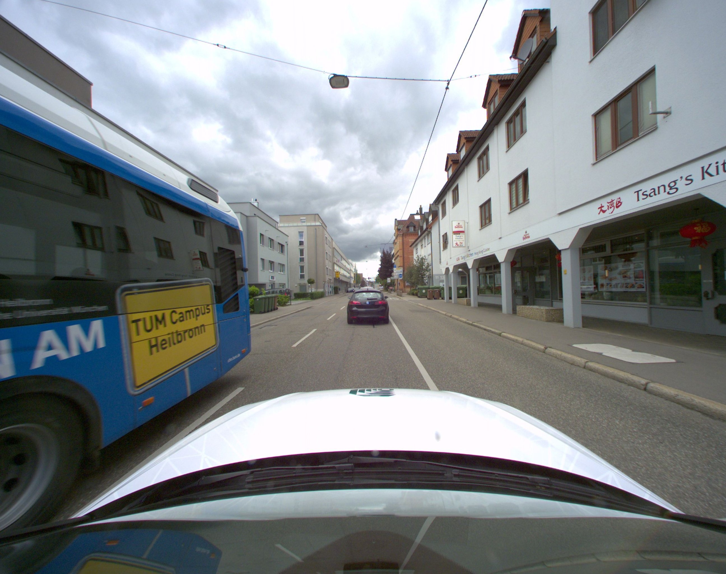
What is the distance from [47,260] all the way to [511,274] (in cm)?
1604

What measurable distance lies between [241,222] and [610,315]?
12.4 m

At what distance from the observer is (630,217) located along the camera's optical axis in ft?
23.8

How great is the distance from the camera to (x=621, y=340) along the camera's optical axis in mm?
6429

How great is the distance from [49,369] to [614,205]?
10058 millimetres

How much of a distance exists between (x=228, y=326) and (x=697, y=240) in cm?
1023

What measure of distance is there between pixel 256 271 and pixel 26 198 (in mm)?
2979

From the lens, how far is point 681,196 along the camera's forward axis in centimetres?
536

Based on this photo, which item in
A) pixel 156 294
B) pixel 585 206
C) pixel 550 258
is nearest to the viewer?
pixel 156 294

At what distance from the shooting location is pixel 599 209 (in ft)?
23.9

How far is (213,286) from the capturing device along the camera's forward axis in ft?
12.9

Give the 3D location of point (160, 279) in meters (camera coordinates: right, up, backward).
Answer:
(-2.57, 0.07, -3.36)

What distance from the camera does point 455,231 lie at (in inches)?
681

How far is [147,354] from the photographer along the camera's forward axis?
2.70 m

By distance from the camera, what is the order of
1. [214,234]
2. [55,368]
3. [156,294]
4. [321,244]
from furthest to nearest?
[321,244], [214,234], [156,294], [55,368]

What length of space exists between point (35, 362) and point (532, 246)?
14.4 m

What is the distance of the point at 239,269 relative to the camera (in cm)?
493

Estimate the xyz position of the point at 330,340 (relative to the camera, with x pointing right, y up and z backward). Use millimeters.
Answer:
(-1059, -1562, -7726)

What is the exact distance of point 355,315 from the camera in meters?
10.5

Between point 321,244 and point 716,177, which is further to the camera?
point 321,244

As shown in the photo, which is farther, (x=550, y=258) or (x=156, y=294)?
(x=550, y=258)

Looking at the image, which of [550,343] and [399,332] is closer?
[550,343]

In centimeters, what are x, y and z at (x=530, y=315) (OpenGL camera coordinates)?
(647, -117, -1084)
